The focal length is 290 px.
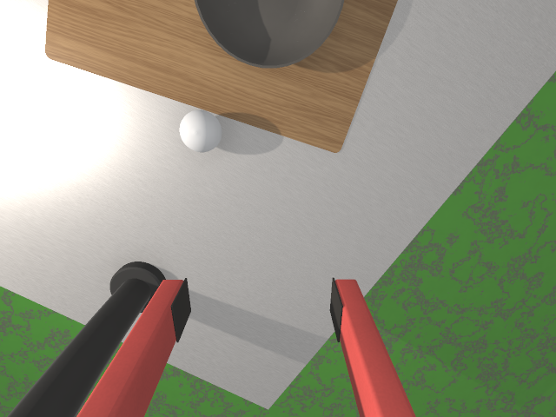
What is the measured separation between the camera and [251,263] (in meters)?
0.49

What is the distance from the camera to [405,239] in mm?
483

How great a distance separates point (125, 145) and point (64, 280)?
27.2 centimetres

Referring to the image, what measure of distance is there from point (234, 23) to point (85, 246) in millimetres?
420

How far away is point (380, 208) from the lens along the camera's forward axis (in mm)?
466

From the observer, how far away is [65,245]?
480mm

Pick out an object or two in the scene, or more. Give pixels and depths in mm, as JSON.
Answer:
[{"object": "ball", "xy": [201, 130], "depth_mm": 370}]

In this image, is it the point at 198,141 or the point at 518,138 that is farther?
the point at 518,138

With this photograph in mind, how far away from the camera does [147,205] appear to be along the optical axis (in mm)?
460

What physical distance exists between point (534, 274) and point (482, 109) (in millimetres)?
1651

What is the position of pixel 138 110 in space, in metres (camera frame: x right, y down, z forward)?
(-0.203, -0.142, 0.416)

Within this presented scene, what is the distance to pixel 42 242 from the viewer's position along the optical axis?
1.569 ft

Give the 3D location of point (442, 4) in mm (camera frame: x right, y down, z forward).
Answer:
(219, -270, 380)

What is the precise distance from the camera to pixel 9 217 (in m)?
0.46

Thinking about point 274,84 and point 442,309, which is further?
point 442,309

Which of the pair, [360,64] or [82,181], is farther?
[82,181]

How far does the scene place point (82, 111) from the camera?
1.365 ft

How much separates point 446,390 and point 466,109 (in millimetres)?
2047
